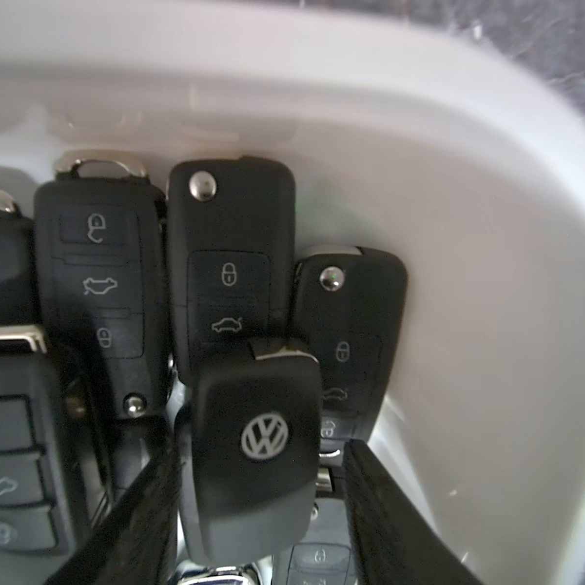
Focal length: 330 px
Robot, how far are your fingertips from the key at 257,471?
1.7 cm

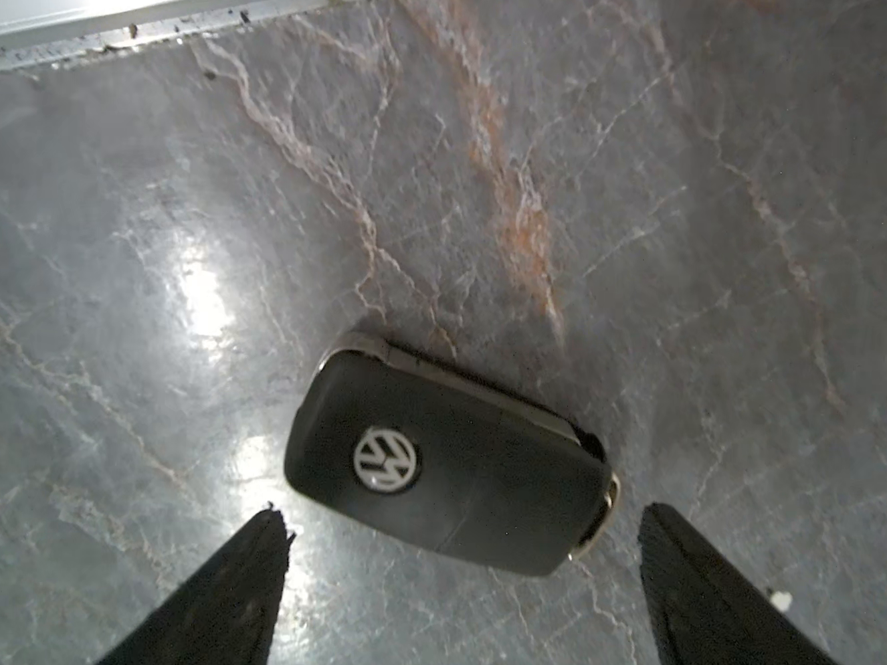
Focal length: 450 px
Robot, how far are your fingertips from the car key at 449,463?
2.0 cm

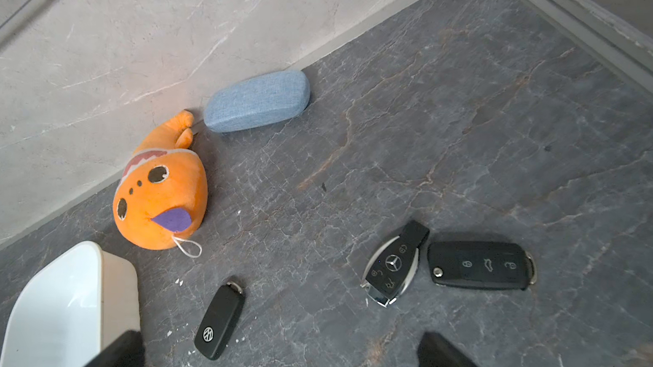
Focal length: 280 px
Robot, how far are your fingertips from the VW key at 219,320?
21.6 cm

